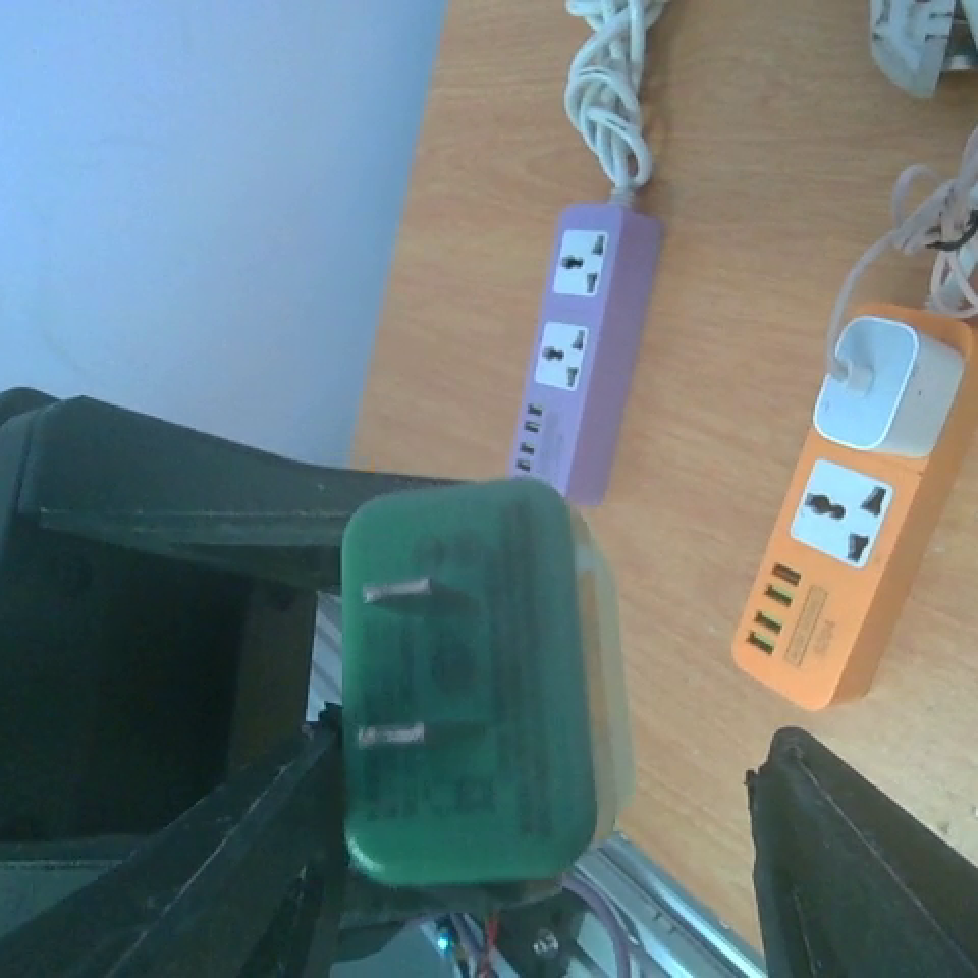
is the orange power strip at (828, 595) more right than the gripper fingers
yes
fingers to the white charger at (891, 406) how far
20.2 cm
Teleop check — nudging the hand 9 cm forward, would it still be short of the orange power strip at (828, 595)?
yes
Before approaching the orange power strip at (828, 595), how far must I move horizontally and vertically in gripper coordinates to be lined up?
right 10.7 cm / down 10.3 cm
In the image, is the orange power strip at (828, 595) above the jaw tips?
yes
